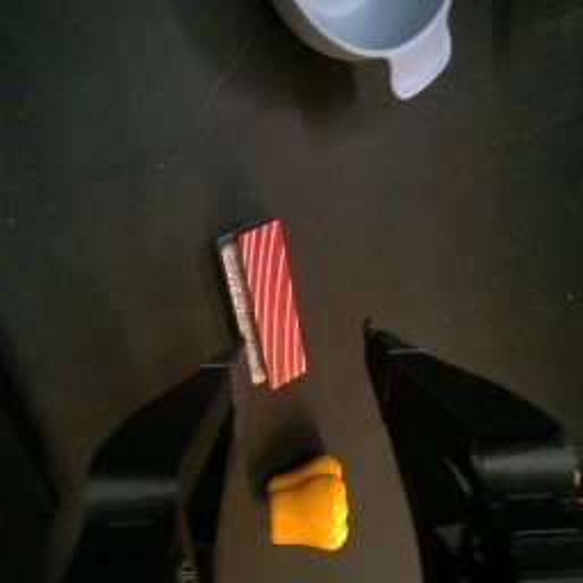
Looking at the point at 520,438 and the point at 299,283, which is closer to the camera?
the point at 520,438

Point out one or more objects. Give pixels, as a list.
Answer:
- salmon sushi (265, 333)

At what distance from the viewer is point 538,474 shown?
0.218ft

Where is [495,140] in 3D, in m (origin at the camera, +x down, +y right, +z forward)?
(-0.086, 0.151, 0.263)

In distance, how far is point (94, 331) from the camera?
0.204 metres

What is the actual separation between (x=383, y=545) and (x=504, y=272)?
8.19 inches

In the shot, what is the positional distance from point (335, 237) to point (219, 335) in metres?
0.090

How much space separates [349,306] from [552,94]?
0.654ft

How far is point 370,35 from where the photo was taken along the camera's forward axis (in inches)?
7.91

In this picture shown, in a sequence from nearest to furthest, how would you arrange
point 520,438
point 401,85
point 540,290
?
point 520,438
point 401,85
point 540,290

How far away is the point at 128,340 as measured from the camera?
21.1cm

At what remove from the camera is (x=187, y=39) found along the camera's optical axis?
18.8 centimetres

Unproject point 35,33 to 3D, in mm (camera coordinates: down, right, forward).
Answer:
(-93, -122, 168)

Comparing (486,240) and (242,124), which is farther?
(486,240)

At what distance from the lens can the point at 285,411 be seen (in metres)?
0.257

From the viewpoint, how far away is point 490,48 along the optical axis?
0.804ft

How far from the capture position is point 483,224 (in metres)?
0.277

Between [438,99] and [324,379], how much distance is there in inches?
6.53
